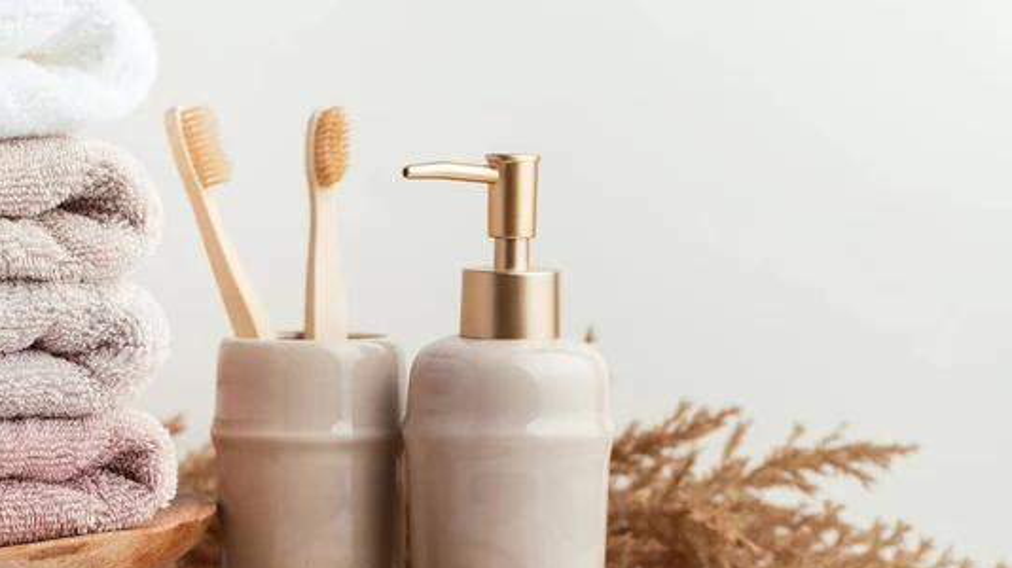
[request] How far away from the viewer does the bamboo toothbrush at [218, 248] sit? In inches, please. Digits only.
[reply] 37.8
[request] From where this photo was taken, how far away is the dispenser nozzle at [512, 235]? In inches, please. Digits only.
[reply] 36.0
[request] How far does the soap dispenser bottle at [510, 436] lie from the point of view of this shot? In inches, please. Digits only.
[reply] 35.5
